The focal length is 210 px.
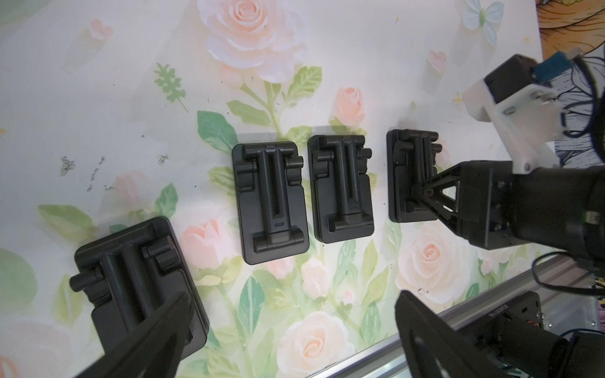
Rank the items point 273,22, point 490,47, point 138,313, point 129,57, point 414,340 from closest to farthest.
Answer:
1. point 414,340
2. point 138,313
3. point 129,57
4. point 273,22
5. point 490,47

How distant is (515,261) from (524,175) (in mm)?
305

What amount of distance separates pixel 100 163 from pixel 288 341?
0.246m

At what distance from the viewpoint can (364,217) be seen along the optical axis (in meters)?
0.245

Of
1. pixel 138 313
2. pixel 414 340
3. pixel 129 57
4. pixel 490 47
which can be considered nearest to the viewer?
pixel 414 340

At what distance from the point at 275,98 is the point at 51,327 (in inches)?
10.74

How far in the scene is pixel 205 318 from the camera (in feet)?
0.657

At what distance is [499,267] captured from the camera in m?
0.367

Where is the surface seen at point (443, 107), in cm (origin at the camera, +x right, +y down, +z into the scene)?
(21.5, -11.8, 33.2)

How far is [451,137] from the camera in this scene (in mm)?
336

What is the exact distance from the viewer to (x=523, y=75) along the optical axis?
0.179m

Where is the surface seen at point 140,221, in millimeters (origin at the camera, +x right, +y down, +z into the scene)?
(-147, 28, 190)

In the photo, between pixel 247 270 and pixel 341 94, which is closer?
pixel 247 270

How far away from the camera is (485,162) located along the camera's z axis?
188mm

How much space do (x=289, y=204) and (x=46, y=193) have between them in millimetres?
203

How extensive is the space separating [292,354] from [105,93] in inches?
11.95

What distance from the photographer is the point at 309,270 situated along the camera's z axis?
24.8 centimetres

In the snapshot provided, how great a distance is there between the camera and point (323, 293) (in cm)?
25.4

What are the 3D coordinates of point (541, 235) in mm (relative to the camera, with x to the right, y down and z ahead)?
(180, 33, 168)

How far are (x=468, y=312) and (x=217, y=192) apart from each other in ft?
1.293

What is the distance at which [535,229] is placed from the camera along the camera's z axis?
0.557ft

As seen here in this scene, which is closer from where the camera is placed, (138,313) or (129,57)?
(138,313)

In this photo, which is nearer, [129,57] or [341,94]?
[129,57]
